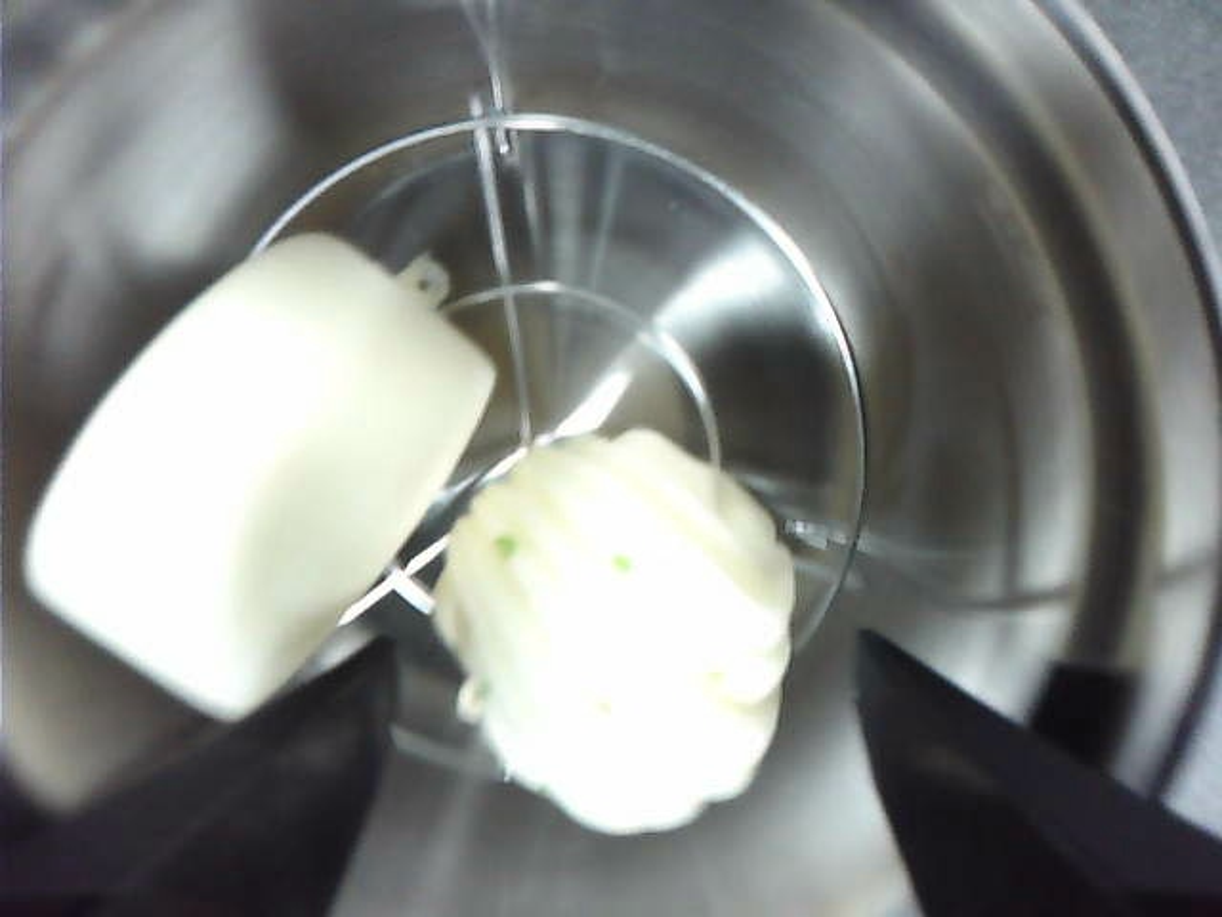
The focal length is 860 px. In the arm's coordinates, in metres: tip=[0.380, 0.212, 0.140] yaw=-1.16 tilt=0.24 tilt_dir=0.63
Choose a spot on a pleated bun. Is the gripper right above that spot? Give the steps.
Pleated bun: at (623, 621)
Where the gripper would land: (633, 662)
Gap right in the image ≈ -0.001 m
Gap up in the image ≈ 0.009 m
Image right, in the arm's axes = (cos(yaw), sin(yaw)) = (cos(-1.16), sin(-1.16)) = (0.399, -0.917)
Image up, in the arm's axes = (-sin(yaw), cos(yaw)) = (0.917, 0.399)
Move = gap right × image right + gap up × image up = -0.001 × (0.399, -0.917) + 0.009 × (0.917, 0.399) = (0.008, 0.005) m
New position = tip + move = (0.380, 0.212) + (0.008, 0.005) = (0.388, 0.217) m
Length of the move = √(0.008² + 0.005²) = 0.009 m
Lined up (within 0.02 m)? 0.009 < 0.02, so yes
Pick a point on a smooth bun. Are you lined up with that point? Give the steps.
Smooth bun: at (247, 480)
Where the gripper would land: (633, 662)
Gap right in the image ≈ -0.045 m
Gap up in the image ≈ 0.028 m
Image right, in the arm's axes = (cos(yaw), sin(yaw)) = (cos(-1.16), sin(-1.16)) = (0.399, -0.917)
Image up, in the arm's axes = (-sin(yaw), cos(yaw)) = (0.917, 0.399)
Move = gap right × image right + gap up × image up = -0.045 × (0.399, -0.917) + 0.028 × (0.917, 0.399) = (0.008, 0.052) m
New position = tip + move = (0.380, 0.212) + (0.008, 0.052) = (0.388, 0.264) m
Length of the move = √(0.008² + 0.052²) = 0.053 m
Lined up (within 0.02 m)? 0.053 ≥ 0.02, so no
